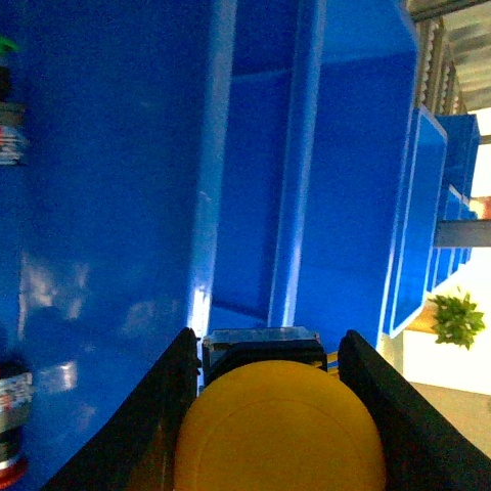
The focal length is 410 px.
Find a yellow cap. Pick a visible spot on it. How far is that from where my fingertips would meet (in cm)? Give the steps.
Where the fingertips would meet: pixel (264, 336), depth ≈ 10.2 cm
Yellow cap: pixel (279, 435), depth ≈ 6.7 cm
Ahead = object depth - fingertip depth = 6.7 - 10.2 = -3.5 cm
Right of the fingertips ≈ 0.0 cm
Down from the fingertips ≈ 0.9 cm
Distance = √(ahead² + right² + down²) = √((-3.5)² + 0.0² + 0.9²) = 3.6 cm
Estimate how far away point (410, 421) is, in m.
0.069
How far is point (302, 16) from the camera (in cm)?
25.9
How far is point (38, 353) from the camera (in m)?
0.279
